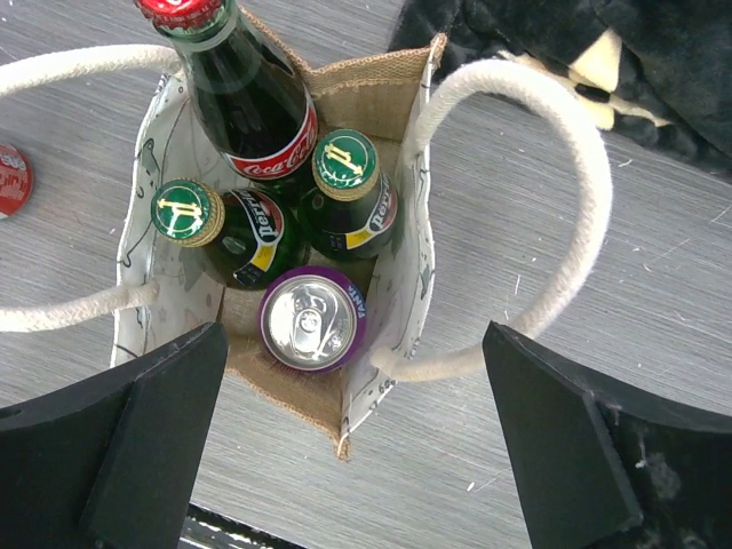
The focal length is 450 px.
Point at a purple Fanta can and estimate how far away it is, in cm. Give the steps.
Position in the image: (311, 320)
Edge pixels: (259, 315), (364, 322)
Apparent size = sqrt((364 - 259)^2 + (322 - 315)^2) = 105 px
Real size ≈ 6.0 cm
Depth = focal length * real size / apparent size = 450 * 6.0 / 105 = 25.7 cm
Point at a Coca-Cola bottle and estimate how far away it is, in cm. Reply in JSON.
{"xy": [246, 98], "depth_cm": 18.1}
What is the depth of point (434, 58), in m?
0.217
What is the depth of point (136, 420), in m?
0.092
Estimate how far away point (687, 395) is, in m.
0.372
